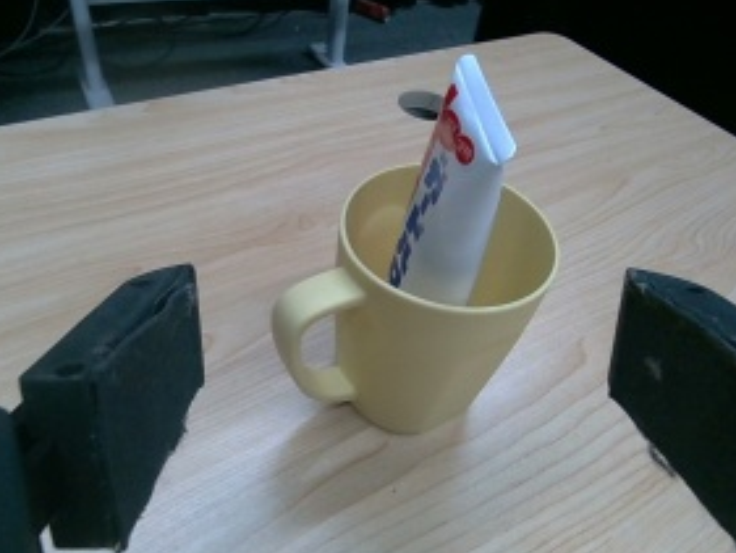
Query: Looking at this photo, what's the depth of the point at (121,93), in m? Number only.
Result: 1.592
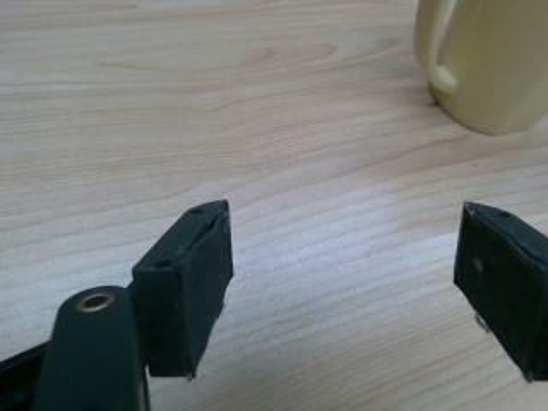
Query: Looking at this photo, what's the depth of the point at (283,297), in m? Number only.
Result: 0.149
